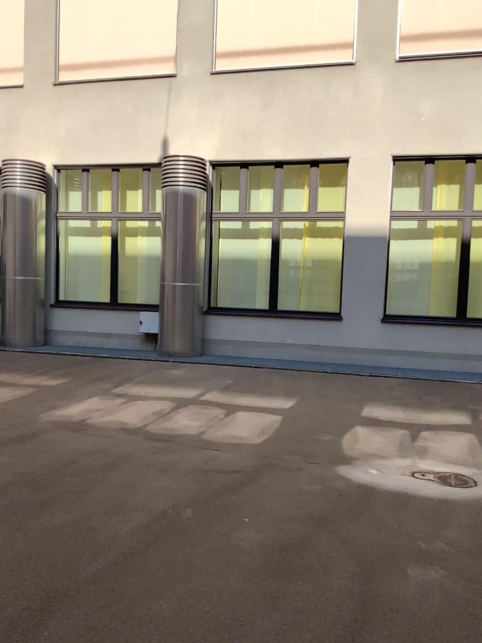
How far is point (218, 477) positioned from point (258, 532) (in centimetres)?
96

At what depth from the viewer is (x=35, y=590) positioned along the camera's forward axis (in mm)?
2459

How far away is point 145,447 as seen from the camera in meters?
4.68

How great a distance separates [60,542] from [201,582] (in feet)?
2.85

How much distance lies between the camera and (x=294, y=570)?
276 centimetres

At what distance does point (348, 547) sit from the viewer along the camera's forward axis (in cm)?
304

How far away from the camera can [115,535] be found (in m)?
3.06

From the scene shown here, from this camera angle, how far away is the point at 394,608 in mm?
2457

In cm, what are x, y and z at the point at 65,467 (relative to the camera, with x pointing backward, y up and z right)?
(-409, -113, -136)

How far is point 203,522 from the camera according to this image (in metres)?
3.30

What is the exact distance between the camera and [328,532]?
3.23 m

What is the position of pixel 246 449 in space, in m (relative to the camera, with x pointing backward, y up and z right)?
(-4.79, -1.17, 0.04)

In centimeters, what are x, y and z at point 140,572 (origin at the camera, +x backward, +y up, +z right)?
(-267, -127, -51)

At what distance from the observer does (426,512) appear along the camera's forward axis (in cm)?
361
